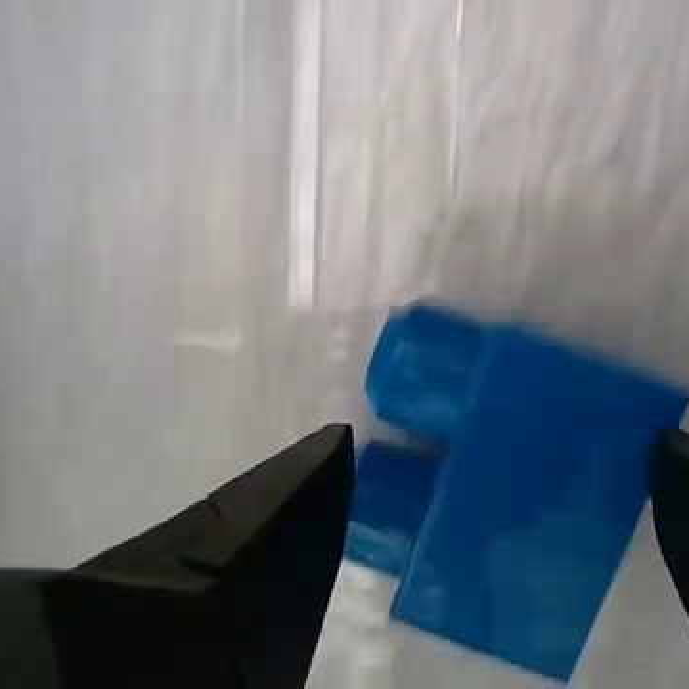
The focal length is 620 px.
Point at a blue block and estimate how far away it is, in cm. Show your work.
Location: (540, 414)
Endpoints: (435, 632), (546, 336)
Apparent size = √((546 − 435)² + (632 − 336)²) = 316 px
True size ≈ 5.9 cm
Depth = focal length × true size / apparent size = 620 × 5.9 / 316 = 11.6 cm
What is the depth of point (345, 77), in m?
0.132
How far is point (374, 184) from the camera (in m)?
0.135
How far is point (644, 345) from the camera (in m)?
0.135
